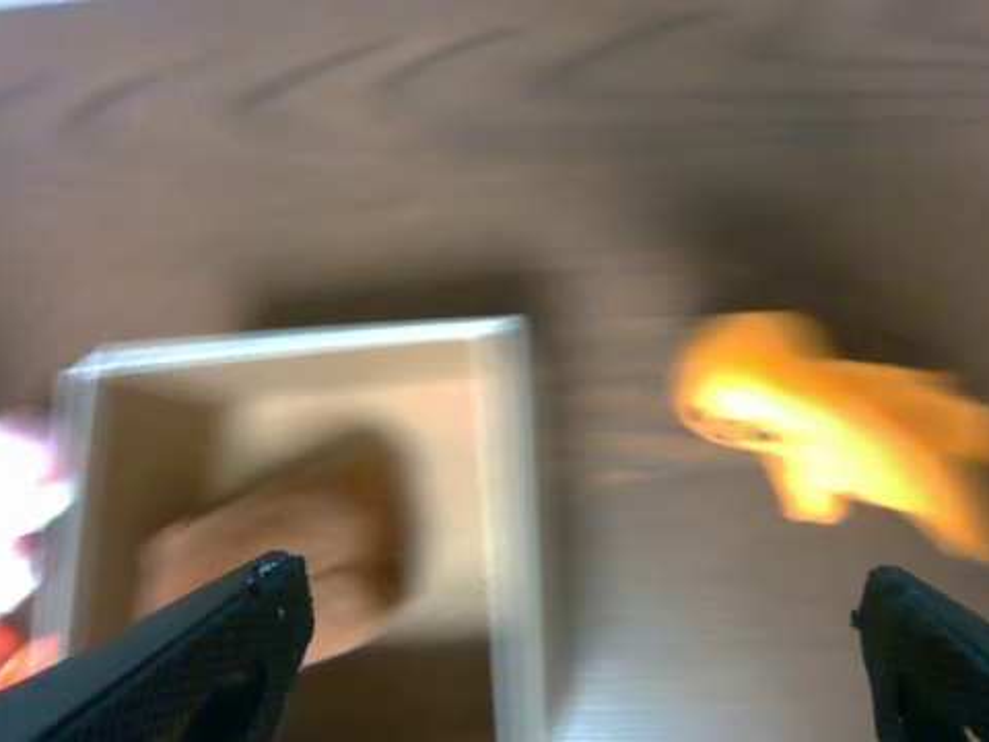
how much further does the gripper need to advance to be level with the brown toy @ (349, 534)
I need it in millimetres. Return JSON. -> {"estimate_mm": 160}
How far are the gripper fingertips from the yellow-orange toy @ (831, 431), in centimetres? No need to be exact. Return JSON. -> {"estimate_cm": 23}
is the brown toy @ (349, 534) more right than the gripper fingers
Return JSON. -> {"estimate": false}
